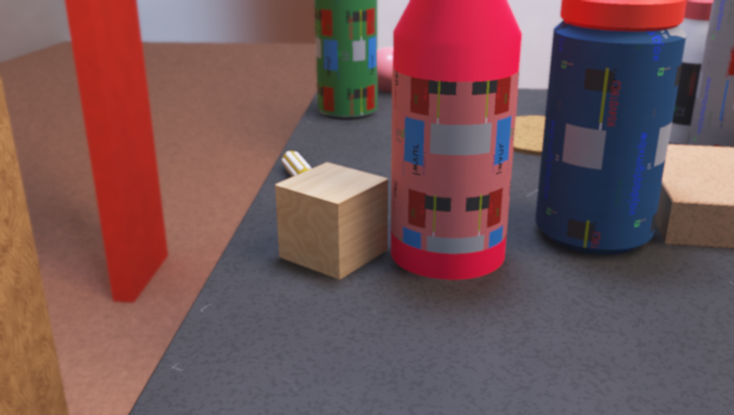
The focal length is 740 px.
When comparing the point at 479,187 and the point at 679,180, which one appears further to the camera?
the point at 679,180

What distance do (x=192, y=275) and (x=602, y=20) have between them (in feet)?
5.92

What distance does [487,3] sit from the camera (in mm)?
335

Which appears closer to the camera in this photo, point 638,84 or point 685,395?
point 685,395

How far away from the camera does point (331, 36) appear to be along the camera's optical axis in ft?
2.00

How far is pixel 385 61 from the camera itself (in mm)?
700

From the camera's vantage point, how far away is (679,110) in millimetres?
570

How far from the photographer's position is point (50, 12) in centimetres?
499.4

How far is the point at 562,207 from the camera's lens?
399mm

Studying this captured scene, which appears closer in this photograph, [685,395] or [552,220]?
[685,395]

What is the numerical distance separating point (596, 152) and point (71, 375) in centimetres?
151.2

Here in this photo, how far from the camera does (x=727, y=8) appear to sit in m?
0.49

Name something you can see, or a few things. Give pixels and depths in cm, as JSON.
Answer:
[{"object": "jar", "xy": [608, 122], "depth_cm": 37.0}]

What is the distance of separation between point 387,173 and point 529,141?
126 millimetres

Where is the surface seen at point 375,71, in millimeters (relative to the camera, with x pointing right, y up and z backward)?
(7, 117, -635)

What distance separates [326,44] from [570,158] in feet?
0.95

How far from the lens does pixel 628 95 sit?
1.190ft

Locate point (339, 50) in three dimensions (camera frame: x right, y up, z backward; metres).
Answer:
(-0.023, 0.130, -0.612)
